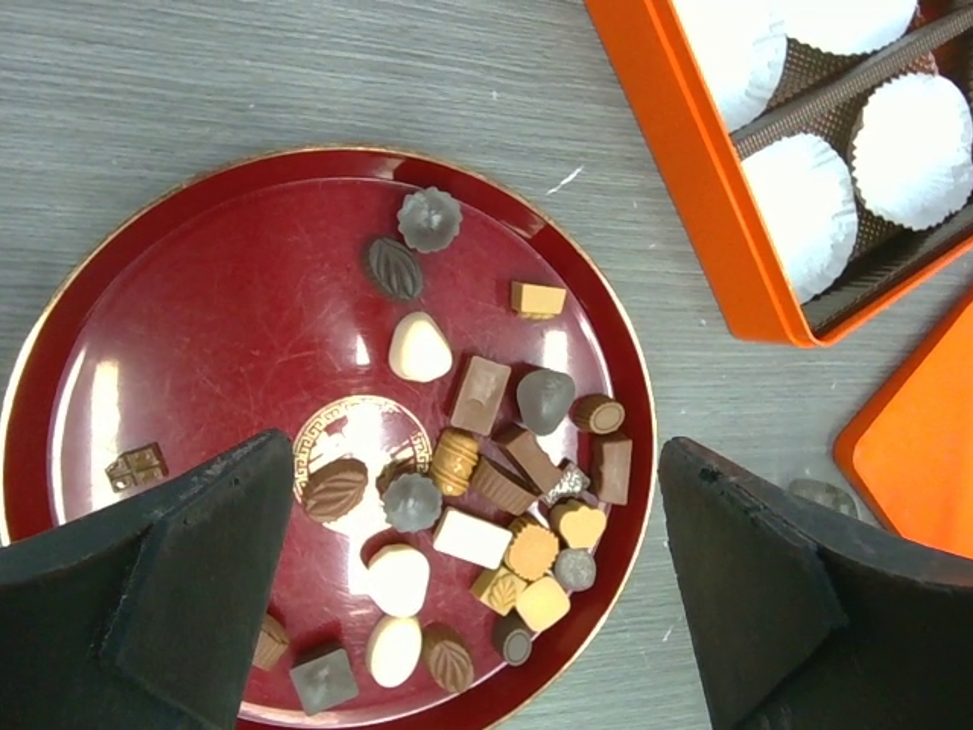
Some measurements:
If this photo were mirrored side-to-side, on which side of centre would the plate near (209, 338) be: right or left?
right
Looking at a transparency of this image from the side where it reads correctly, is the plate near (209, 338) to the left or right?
left
